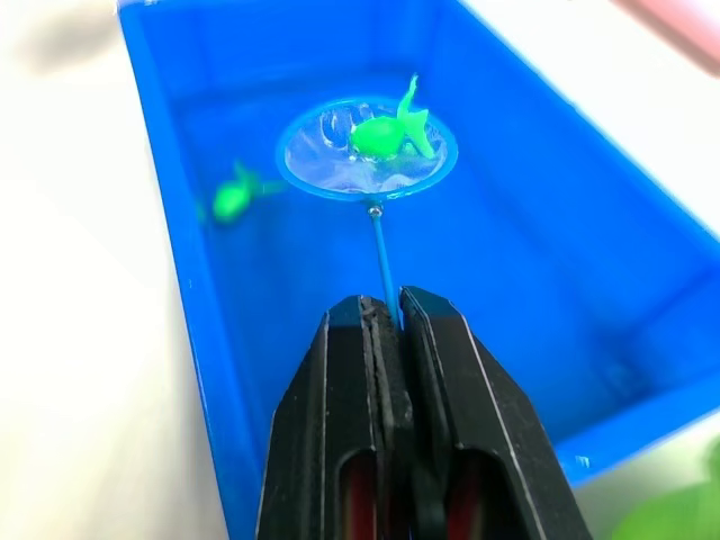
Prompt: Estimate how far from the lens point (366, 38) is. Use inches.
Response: Seen from the camera, point (366, 38) lies at a depth of 11.2 in.

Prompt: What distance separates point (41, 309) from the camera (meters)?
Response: The distance from the camera to point (41, 309) is 0.209 m.

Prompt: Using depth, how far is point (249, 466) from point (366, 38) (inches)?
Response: From point (249, 466) to point (366, 38) it is 10.5 in.

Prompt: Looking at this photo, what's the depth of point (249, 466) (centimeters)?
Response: Looking through the camera, point (249, 466) is about 10.9 cm away.

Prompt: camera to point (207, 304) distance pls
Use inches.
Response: The distance from the camera to point (207, 304) is 5.4 in.

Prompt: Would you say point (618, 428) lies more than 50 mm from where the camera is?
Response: yes

